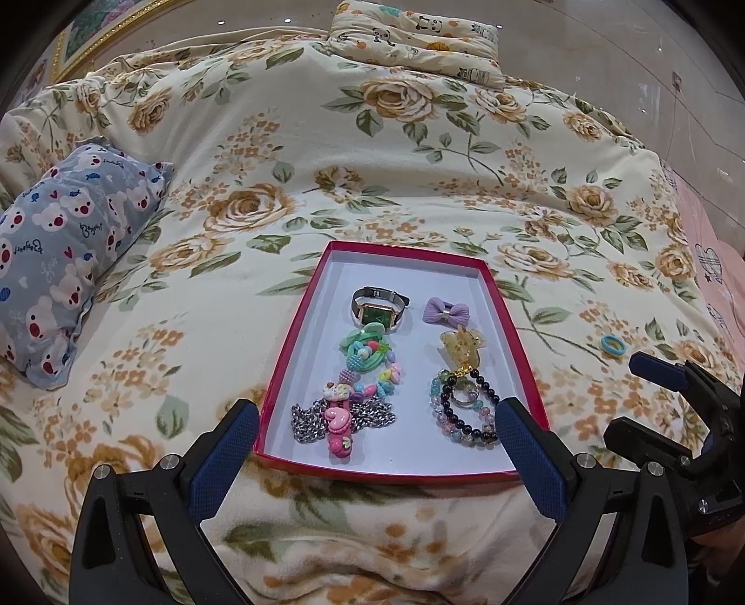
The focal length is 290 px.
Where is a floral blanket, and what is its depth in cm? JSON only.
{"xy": [293, 145], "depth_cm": 49.4}
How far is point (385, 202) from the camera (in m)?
0.567
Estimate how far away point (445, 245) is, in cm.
45.7
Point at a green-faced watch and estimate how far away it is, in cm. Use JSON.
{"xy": [366, 313], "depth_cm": 28.6}
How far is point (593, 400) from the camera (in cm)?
22.0
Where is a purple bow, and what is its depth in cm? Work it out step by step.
Location: (438, 309)
Edges: (424, 308), (469, 317)
Apparent size = √((469 − 424)² + (317 − 308)²) = 46 px
Actual size ≈ 5.0 cm
Depth = focal length × actual size ÷ apparent size = 290 × 5.0 ÷ 46 = 31.5 cm
